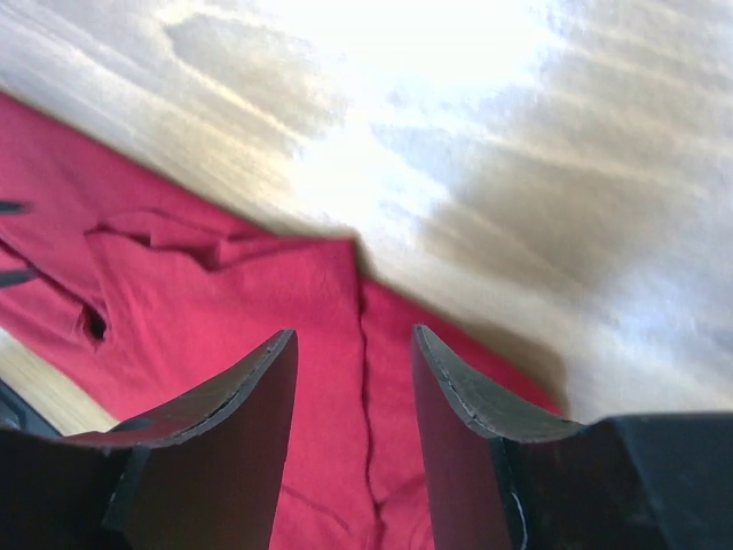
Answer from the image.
Estimate the distance between the camera and the point at <176, 242>. Answer in cm. -> Approximately 24.0 cm.
Estimate the distance between the camera and the point at <631, 94>. Answer in cm. -> Approximately 12.6 cm.
Estimate the distance between the camera and the point at <646, 41>. Answer in cm. -> Approximately 12.0 cm.
Estimate the distance between the camera and the point at <64, 241>. Answer in cm. -> Approximately 30.5 cm.
Estimate the distance between the camera and the point at <608, 167>. Answer in cm. -> Approximately 13.6 cm.
Estimate the distance between the camera and the point at <159, 372>. Answer in cm. -> Approximately 29.5 cm.
